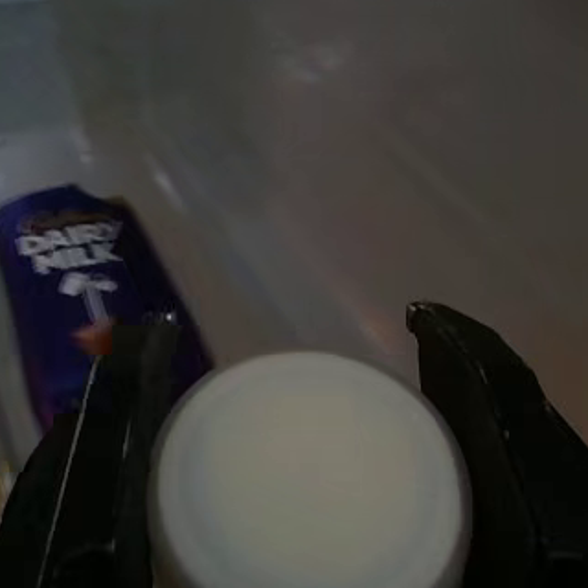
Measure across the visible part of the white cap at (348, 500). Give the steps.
Physical size ≈ 3.2 cm
Edge pixels: (149, 500), (467, 500)
Size in pixels = 467 - 149 = 318 px
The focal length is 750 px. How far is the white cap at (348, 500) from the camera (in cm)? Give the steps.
Distance from the camera = focal length · physical size / size in pixels = 750 · 3.2 / 318 = 7.5 cm
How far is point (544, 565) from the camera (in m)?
0.07
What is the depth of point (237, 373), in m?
0.09
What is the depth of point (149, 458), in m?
0.08
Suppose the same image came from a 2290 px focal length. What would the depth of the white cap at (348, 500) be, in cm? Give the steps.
Distance from the camera = focal length · physical size / size in pixels = 2290 · 3.2 / 318 = 23.0 cm
